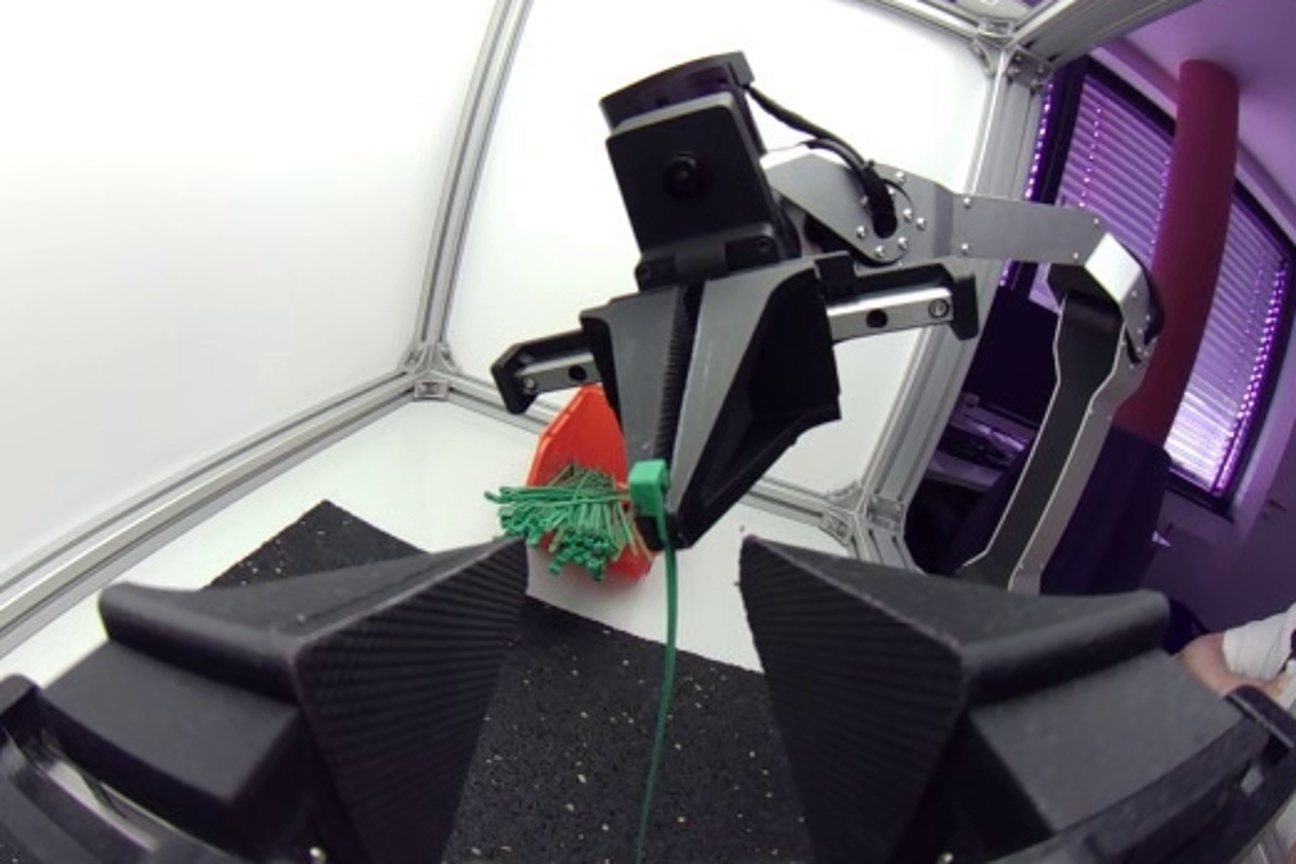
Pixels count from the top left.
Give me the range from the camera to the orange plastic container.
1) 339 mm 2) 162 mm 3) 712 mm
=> 3
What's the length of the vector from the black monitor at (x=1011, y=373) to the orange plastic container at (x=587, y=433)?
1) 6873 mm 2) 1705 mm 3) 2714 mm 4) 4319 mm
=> 2
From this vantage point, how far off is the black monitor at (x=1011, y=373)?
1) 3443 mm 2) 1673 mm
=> 2
